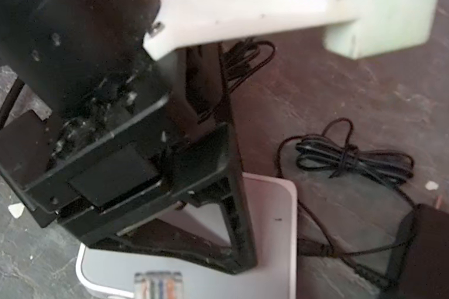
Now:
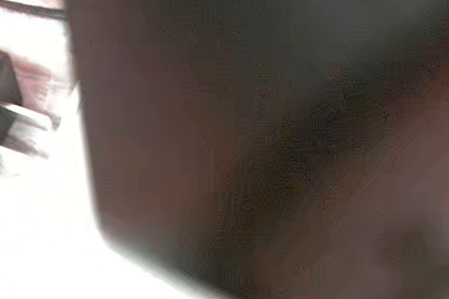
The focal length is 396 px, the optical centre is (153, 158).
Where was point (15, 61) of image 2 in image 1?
hidden
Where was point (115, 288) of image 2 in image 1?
[128, 268]
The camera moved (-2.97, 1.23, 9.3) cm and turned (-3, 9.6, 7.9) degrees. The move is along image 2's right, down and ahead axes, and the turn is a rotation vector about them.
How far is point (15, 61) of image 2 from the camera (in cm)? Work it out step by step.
Match in image 1: hidden, so can't triangulate
Estimated depth ~ 13.9 cm
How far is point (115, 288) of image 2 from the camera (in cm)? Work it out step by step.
Match in image 1: (128, 268)
Lens distortion: small, but non-square pixels can throw off triangulation
Estimated depth ~ 11.3 cm
